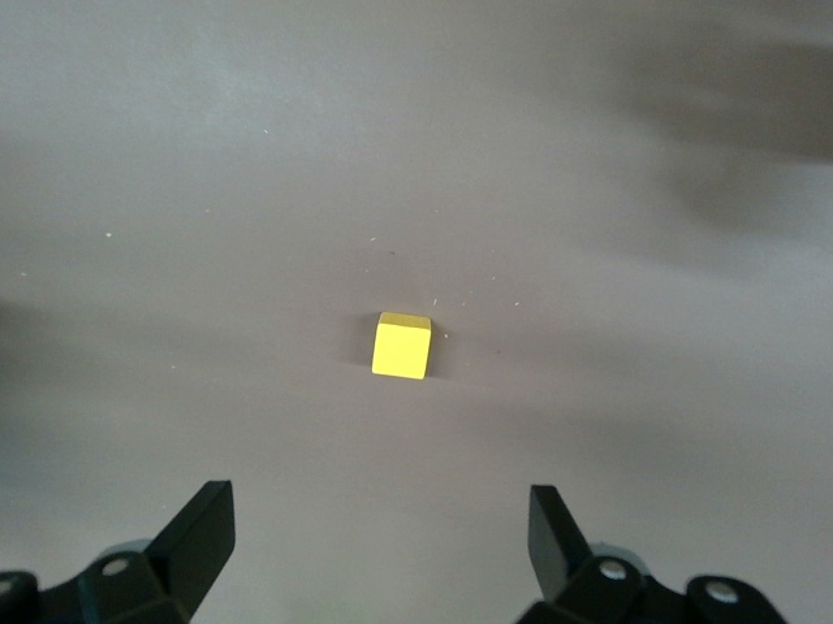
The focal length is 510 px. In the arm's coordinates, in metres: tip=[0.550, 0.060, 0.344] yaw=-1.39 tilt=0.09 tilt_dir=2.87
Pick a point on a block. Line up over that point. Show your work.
Block: pixel (404, 334)
Spot straight below the gripper: (419, 305)
Gap right in the image: about -0.013 m
Gap up in the image: about -0.019 m
Image right, in the arm's axes = (cos(yaw), sin(yaw)) = (cos(-1.39), sin(-1.39)) = (0.180, -0.984)
Image up, in the arm's axes = (-sin(yaw), cos(yaw)) = (0.984, 0.180)
Move = gap right * image right + gap up * image up = -0.013 * (0.180, -0.984) + (-0.019) * (0.984, 0.180) = (-0.021, 0.009) m
Goal = tip + move = (0.550, 0.060) + (-0.021, 0.009) = (0.529, 0.069) m
Distance to move = sqrt((-0.021)^2 + 0.009^2) = 0.023 m
Lined up before moving (within 0.02 m)? 0.023 >= 0.02, so no
